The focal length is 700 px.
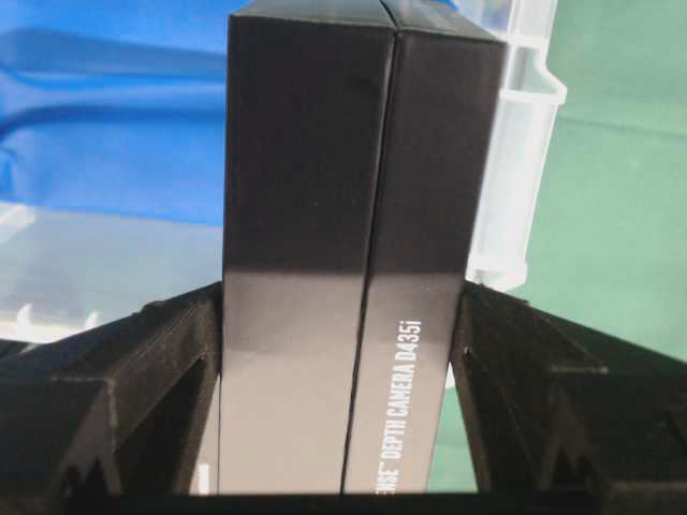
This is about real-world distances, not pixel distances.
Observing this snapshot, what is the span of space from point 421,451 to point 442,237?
5.3cm

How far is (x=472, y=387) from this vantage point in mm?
139

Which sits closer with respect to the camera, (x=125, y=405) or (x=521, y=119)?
(x=125, y=405)

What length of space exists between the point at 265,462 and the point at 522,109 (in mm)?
175

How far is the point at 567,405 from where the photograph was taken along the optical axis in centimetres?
9.3

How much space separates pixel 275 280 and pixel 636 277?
383 millimetres

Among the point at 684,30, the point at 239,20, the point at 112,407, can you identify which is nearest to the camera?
the point at 112,407

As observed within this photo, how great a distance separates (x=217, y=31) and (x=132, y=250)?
0.494 feet

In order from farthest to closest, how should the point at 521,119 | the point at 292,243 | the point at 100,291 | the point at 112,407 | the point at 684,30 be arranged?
1. the point at 100,291
2. the point at 684,30
3. the point at 521,119
4. the point at 292,243
5. the point at 112,407

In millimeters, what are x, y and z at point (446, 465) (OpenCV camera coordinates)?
(79, 147, 518)

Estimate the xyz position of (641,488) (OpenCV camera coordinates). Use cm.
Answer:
(3.3, 2.4, 7.7)

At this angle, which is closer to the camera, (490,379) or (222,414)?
(490,379)

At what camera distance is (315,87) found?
0.128 m

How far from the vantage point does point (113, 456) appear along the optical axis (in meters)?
0.100

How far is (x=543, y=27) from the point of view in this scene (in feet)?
0.863

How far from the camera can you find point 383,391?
157 millimetres

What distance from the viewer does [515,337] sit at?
0.377ft

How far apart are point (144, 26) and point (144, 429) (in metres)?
0.327

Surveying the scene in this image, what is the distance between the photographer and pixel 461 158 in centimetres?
13.5

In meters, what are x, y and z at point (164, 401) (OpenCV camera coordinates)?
(-0.032, 0.025, 0.129)

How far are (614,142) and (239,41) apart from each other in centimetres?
37.1

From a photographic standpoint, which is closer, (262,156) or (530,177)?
(262,156)

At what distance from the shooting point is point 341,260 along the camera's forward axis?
5.64 inches
